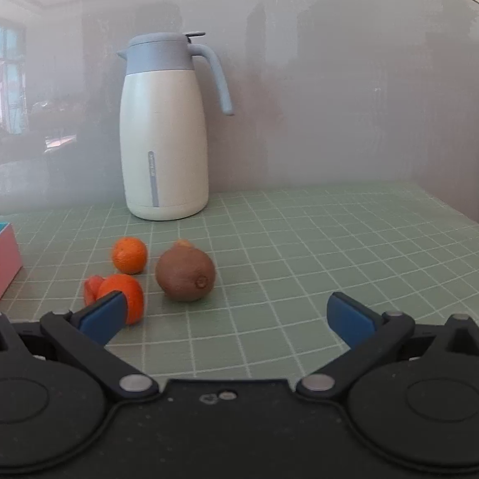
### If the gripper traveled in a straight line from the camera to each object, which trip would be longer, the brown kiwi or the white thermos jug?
the white thermos jug

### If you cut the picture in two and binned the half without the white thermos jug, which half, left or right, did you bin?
right

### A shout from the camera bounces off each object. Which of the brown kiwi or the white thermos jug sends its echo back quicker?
the brown kiwi

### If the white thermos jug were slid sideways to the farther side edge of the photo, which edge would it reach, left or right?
right

